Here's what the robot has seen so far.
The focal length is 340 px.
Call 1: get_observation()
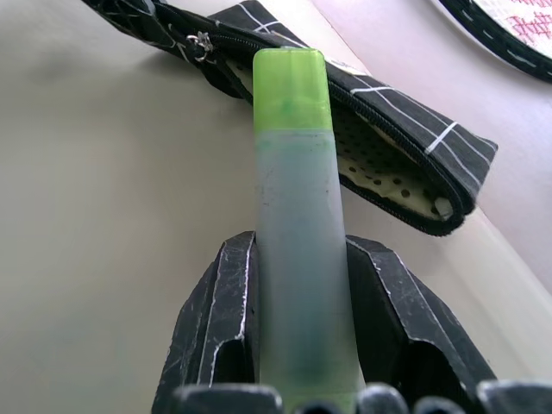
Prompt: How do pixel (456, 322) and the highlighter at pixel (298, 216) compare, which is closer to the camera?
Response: Pixel (456, 322).

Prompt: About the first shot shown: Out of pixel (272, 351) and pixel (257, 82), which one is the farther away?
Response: Pixel (257, 82).

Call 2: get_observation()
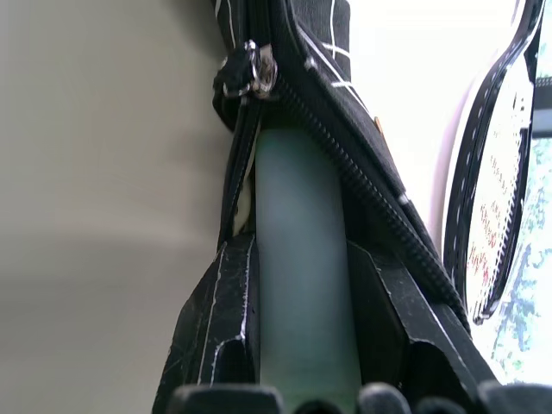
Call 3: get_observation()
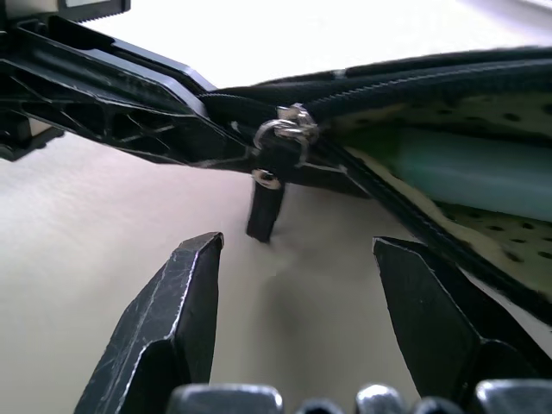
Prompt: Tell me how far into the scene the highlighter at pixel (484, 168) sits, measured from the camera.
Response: 7.5 cm.

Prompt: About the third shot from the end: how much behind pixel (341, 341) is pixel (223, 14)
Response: 8.4 cm.

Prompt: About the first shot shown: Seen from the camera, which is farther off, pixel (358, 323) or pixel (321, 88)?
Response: Pixel (321, 88).

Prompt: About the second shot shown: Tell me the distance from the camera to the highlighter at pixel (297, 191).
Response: 8.6 cm.

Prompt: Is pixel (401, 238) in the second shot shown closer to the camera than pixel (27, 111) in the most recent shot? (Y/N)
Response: Y.

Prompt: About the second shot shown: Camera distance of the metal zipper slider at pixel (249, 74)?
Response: 7.6 cm.

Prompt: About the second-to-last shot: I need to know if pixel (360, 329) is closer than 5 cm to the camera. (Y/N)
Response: N.

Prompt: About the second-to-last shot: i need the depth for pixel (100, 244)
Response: 8.9 cm.

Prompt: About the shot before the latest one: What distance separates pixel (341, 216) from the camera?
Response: 8.4 cm.

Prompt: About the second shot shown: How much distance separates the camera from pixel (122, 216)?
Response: 9.2 cm.

